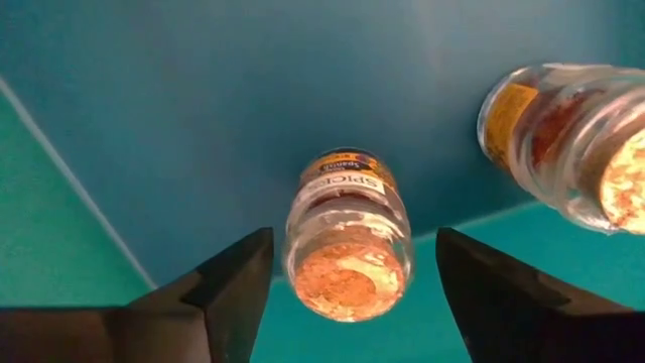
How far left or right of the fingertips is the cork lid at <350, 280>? 0.4 cm to the left.
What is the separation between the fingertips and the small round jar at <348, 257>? ~2.6 cm.
